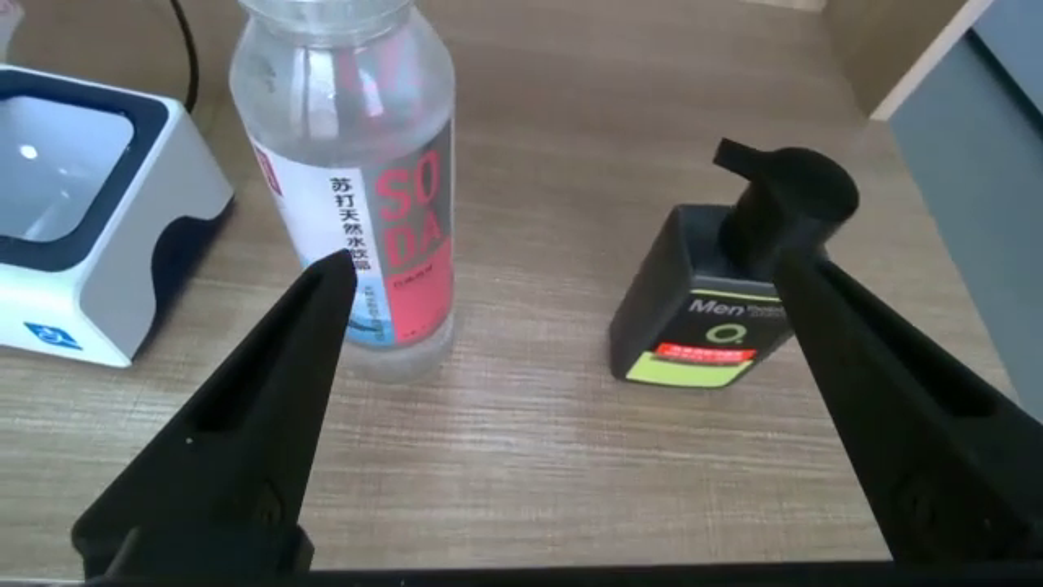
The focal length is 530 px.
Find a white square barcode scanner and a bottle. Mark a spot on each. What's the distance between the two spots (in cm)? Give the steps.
White square barcode scanner: pixel (114, 185), depth ~ 22.6 cm
Bottle: pixel (343, 64), depth ~ 12.3 cm
Gap across the image ~ 13.3 cm
Depth gap = 22.6 - 12.3 = 10.3 cm
Distance = sqrt(gap across the image**2 + depth gap**2) = sqrt(13.3**2 + 10.3**2) = 16.8 cm
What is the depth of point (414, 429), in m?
0.240
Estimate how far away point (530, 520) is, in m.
0.224
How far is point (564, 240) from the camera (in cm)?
30.8
